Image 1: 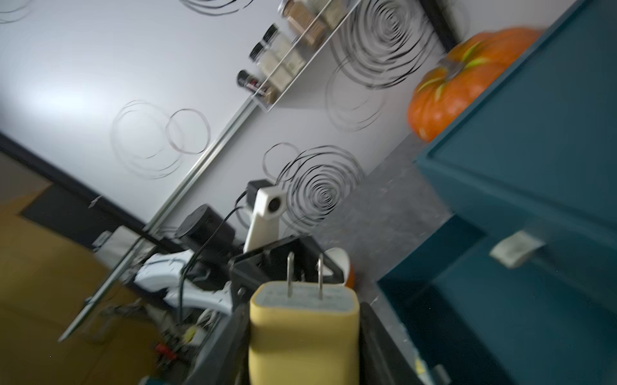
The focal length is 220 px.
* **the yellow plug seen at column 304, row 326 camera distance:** 7.6 cm
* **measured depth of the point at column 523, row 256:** 13.6 cm
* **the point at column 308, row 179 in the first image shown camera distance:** 73.2 cm
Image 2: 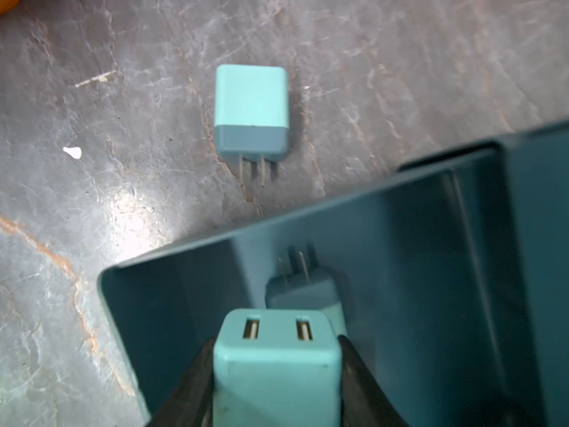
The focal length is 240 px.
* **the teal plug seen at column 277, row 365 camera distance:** 7.3 cm
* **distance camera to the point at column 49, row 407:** 14.5 cm
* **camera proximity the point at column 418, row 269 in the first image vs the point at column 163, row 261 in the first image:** the point at column 418, row 269 in the first image
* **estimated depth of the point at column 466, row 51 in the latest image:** 17.2 cm
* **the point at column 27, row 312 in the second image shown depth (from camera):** 14.2 cm
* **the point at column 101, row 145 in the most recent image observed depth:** 14.4 cm
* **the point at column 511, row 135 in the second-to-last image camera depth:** 13.7 cm
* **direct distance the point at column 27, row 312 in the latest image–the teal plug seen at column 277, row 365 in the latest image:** 17.3 cm
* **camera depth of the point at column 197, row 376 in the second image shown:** 7.1 cm
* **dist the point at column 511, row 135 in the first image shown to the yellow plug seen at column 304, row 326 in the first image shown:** 16.6 cm
